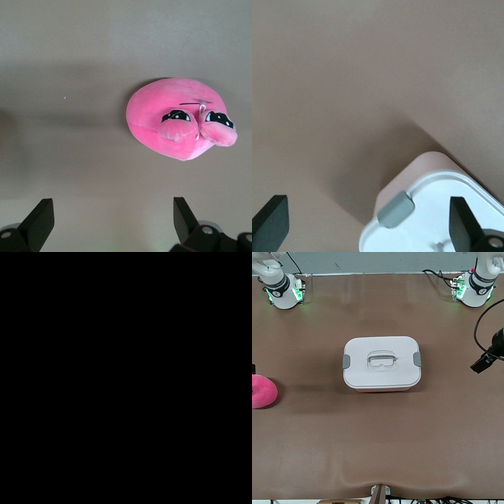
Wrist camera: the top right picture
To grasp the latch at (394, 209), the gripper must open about 3.7 cm.
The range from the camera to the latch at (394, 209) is 43.2 cm.
